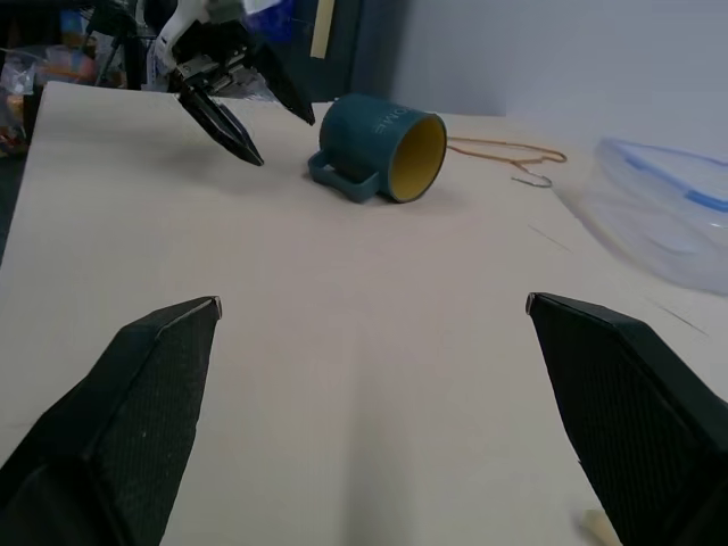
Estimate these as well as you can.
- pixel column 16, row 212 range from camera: 28 cm
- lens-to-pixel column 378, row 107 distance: 37 cm
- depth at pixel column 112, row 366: 6 cm
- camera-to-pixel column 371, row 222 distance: 36 cm
